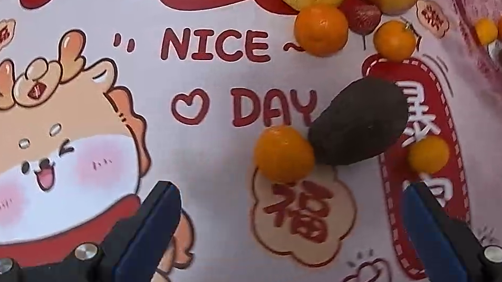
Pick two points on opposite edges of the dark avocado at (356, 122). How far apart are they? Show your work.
Real size ≈ 5.3 cm
Edge pixels: (336, 97), (381, 153)
Size in the image = √((381 − 336)² + (153 − 97)²) = 72 px
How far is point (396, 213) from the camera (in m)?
0.245
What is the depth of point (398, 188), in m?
0.254
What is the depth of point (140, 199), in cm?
20.5
